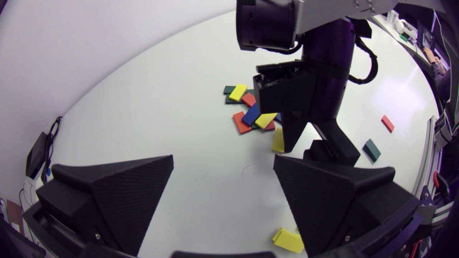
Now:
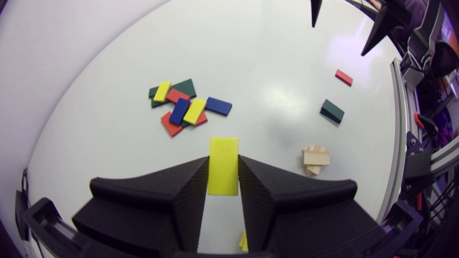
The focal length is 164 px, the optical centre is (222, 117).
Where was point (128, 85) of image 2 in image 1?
[203, 75]
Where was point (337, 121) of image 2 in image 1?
[374, 159]
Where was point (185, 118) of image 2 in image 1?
[256, 121]
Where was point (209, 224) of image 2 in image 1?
[251, 217]
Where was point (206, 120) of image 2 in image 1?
[273, 128]
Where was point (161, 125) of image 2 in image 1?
[231, 121]
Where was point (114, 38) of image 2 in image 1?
[188, 27]
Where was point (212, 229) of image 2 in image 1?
[253, 222]
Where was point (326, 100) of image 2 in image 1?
[370, 139]
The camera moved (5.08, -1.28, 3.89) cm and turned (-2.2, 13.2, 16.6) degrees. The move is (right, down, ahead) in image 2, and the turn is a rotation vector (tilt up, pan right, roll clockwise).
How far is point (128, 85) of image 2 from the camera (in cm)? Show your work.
Match in image 1: (203, 75)
Lens distortion: too large to triangulate
Depth ~ 32.0 cm
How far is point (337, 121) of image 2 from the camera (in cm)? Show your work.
Match in image 1: (374, 159)
Lens distortion: too large to triangulate
Depth ~ 21.9 cm
